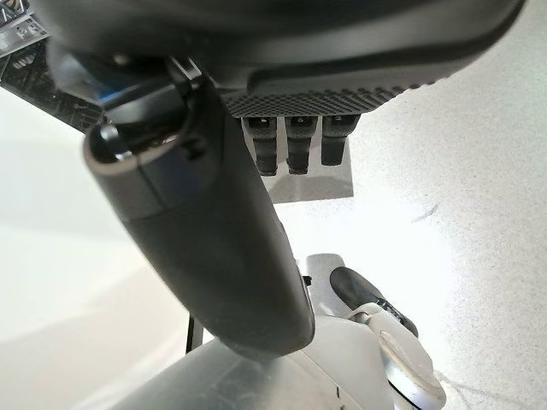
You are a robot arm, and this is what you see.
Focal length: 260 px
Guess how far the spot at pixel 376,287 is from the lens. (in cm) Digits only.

57.7

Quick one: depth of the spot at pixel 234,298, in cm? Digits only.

6.9

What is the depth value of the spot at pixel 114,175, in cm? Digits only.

4.8

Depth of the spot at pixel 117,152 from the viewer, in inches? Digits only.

1.9

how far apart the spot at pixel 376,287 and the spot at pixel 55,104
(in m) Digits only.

0.672

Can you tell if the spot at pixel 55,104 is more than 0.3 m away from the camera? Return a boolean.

true

